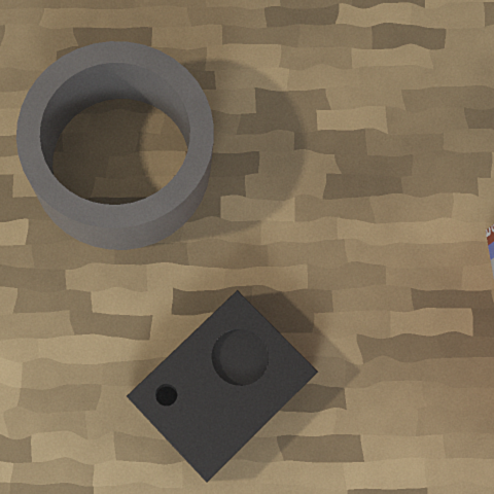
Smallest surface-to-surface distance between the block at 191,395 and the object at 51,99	5 centimetres
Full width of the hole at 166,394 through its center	1 centimetre
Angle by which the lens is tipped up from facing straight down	14°
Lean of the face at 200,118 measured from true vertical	90°
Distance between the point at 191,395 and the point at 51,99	17 centimetres
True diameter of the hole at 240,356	3 centimetres
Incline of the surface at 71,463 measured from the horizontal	0°
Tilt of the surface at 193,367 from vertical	90°
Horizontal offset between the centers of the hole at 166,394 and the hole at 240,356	4 centimetres
